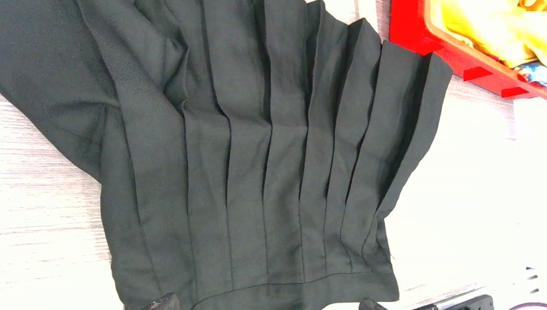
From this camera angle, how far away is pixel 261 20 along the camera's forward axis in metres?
0.305

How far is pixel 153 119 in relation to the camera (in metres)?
0.251

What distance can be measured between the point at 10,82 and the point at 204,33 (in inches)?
6.38

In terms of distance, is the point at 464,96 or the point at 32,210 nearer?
the point at 32,210

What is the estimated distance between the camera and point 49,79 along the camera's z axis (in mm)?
227

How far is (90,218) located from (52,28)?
0.561 ft

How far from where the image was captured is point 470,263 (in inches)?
21.91

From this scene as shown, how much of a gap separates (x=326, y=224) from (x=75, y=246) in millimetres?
266

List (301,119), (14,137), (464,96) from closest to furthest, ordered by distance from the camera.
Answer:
(14,137), (301,119), (464,96)

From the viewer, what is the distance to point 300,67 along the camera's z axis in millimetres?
331

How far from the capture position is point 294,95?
0.325 m

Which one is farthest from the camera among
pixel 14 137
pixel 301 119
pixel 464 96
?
pixel 464 96

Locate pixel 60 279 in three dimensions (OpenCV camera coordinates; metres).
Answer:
(-0.207, 0.120, 0.274)

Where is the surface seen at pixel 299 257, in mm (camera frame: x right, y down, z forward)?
(29, 118, 328)

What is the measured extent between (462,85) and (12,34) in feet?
1.943

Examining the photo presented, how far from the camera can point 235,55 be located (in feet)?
0.978

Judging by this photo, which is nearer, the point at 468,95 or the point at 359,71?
the point at 359,71

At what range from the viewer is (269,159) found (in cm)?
31.1

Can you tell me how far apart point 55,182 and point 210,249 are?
155mm

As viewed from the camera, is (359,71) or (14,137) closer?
(14,137)

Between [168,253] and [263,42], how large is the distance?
0.766 ft

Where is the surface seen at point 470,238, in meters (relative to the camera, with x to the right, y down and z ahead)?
(0.381, 0.161, 0.548)

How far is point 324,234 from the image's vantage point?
1.128 ft
